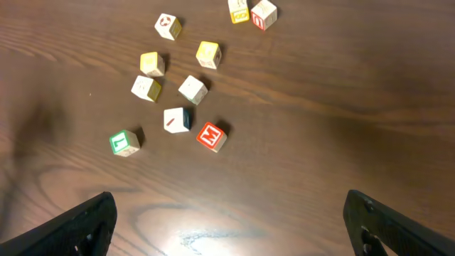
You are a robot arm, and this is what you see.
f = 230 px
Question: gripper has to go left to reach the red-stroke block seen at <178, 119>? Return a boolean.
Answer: True

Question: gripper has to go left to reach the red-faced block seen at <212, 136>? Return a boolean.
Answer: True

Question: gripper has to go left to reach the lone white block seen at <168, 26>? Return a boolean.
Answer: True

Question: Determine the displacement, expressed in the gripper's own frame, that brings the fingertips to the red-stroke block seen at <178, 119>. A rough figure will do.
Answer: Left 7 centimeters, down 6 centimeters and forward 25 centimeters.

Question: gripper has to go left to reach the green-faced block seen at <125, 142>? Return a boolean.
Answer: True

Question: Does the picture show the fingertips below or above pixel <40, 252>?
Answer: Above.

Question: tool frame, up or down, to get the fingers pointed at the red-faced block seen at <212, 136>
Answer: Down.

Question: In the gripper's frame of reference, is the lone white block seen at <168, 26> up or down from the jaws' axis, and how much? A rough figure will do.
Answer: Up 6 centimeters.

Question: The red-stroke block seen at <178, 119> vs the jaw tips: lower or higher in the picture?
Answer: Higher.

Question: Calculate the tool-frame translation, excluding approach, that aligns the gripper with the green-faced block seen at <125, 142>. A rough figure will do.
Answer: Left 15 centimeters and down 10 centimeters.

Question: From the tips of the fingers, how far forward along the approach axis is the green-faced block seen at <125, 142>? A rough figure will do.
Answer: 24 centimeters.

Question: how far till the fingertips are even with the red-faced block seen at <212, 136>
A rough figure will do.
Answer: 22 centimeters.

